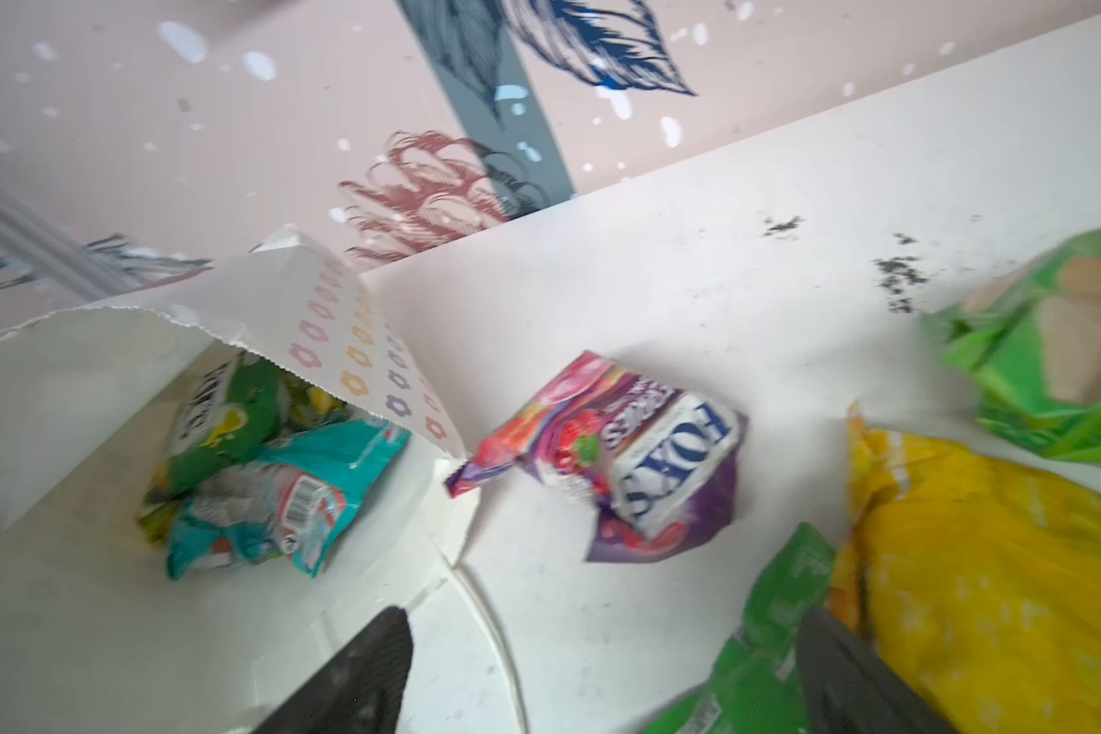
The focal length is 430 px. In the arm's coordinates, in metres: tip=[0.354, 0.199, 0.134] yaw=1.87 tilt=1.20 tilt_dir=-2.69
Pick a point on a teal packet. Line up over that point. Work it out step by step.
Teal packet: at (289, 495)
Going straight down, the gripper lands at: (700, 696)
Gap right in the picture ≈ -0.245 m
Gap up in the picture ≈ 0.104 m
Picture right, in the arm's axes = (cos(yaw), sin(yaw)) = (cos(1.87), sin(1.87)) = (-0.295, 0.956)
Picture up, in the arm's axes = (-sin(yaw), cos(yaw)) = (-0.956, -0.295)
Move = gap right * picture right + gap up * picture up = -0.245 * (-0.295, 0.956) + 0.104 * (-0.956, -0.295) = (-0.027, -0.265) m
New position = tip + move = (0.354, 0.199) + (-0.027, -0.265) = (0.327, -0.066) m
Distance to move = sqrt((-0.027)^2 + (-0.265)^2) = 0.266 m
Lined up before the move (within 0.02 m)? 0.266 >= 0.02, so no
